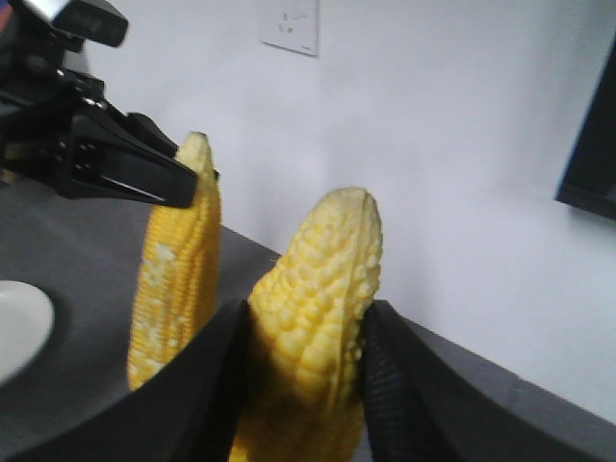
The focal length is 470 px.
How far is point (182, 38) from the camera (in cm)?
70.1
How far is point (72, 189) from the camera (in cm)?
29.2
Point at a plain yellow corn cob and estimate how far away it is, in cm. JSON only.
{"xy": [174, 305], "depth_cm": 29.9}
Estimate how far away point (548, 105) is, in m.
0.46
